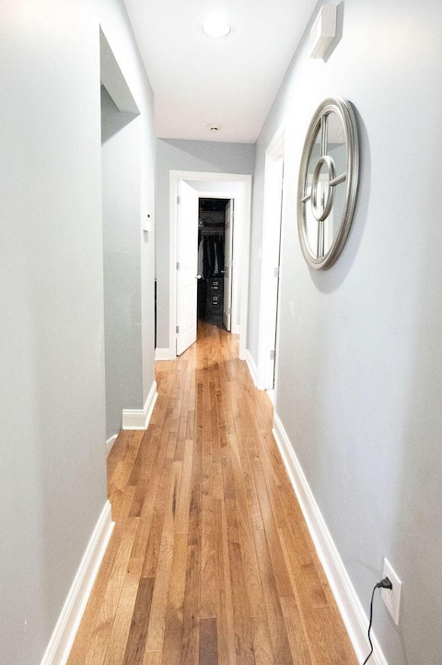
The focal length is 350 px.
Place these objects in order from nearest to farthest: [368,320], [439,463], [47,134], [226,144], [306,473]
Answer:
[439,463], [47,134], [368,320], [306,473], [226,144]

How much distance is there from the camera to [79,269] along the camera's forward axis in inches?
48.2

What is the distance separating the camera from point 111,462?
2222 mm

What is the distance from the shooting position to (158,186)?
12.2 feet

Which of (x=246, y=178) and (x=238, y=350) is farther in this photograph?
(x=238, y=350)

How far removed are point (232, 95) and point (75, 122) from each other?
201 cm

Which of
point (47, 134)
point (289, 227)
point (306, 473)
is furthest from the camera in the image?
point (289, 227)

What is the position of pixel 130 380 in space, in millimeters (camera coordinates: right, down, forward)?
(-623, 318, 2496)

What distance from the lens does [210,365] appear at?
3.98 m

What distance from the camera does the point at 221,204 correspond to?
6.73 meters

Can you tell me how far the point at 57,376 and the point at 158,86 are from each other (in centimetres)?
250

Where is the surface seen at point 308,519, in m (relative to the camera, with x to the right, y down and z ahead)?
(0.42, 0.87, 1.71)

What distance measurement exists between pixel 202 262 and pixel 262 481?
5190 millimetres

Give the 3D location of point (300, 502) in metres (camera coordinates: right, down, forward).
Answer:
(0.41, 0.85, 1.85)

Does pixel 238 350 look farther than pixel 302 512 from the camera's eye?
Yes

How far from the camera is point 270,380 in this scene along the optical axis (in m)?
3.34

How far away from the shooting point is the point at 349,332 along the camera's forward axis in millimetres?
1245

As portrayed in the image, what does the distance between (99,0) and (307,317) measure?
1.61m

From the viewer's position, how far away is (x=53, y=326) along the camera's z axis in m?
1.05

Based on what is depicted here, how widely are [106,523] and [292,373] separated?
46.3 inches

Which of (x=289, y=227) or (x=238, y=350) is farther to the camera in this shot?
(x=238, y=350)

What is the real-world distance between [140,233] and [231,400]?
1622 mm

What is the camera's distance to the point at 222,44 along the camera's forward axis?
6.33ft
